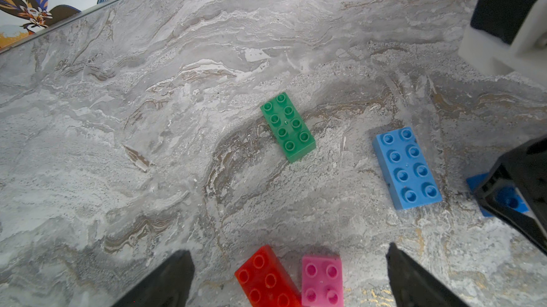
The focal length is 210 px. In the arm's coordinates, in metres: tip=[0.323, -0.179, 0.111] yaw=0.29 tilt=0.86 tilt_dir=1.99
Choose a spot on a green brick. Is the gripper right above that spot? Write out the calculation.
Green brick: at (295, 138)
Where the gripper would land: (307, 248)
Gap right in the image ≈ -0.007 m
Gap up in the image ≈ 0.093 m
Image right, in the arm's axes = (cos(yaw), sin(yaw)) = (cos(0.29), sin(0.29)) = (0.958, 0.286)
Image up, in the arm's axes = (-sin(yaw), cos(yaw)) = (-0.286, 0.958)
Move = gap right × image right + gap up × image up = -0.007 × (0.958, 0.286) + 0.093 × (-0.286, 0.958) = (-0.033, 0.087) m
Goal = tip + move = (0.323, -0.179) + (-0.033, 0.087) = (0.290, -0.092) m
Distance to move = √((-0.033)² + 0.087²) = 0.093 m
Lined up (within 0.02 m)? 0.093 ≥ 0.02, so no
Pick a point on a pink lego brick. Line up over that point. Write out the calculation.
Pink lego brick: at (322, 269)
Where the gripper would land: (307, 248)
Gap right in the image ≈ 0.013 m
Gap up in the image ≈ -0.013 m
Image right, in the arm's axes = (cos(yaw), sin(yaw)) = (cos(0.29), sin(0.29)) = (0.958, 0.286)
Image up, in the arm's axes = (-sin(yaw), cos(yaw)) = (-0.286, 0.958)
Move = gap right × image right + gap up × image up = 0.013 × (0.958, 0.286) + (-0.013) × (-0.286, 0.958) = (0.016, -0.009) m
Goal = tip + move = (0.323, -0.179) + (0.016, -0.009) = (0.339, -0.188) m
Distance to move = √(0.016² + (-0.009)²) = 0.018 m
Lined up before the move (within 0.02 m)? 0.018 < 0.02, so yes
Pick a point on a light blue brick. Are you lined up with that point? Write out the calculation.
Light blue brick: at (405, 168)
Where the gripper would land: (307, 248)
Gap right in the image ≈ 0.088 m
Gap up in the image ≈ 0.059 m
Image right, in the arm's axes = (cos(yaw), sin(yaw)) = (cos(0.29), sin(0.29)) = (0.958, 0.286)
Image up, in the arm's axes = (-sin(yaw), cos(yaw)) = (-0.286, 0.958)
Move = gap right × image right + gap up × image up = 0.088 × (0.958, 0.286) + 0.059 × (-0.286, 0.958) = (0.067, 0.082) m
Goal = tip + move = (0.323, -0.179) + (0.067, 0.082) = (0.390, -0.097) m
Distance to move = √(0.067² + 0.082²) = 0.106 m
Lined up (within 0.02 m)? 0.106 ≥ 0.02, so no
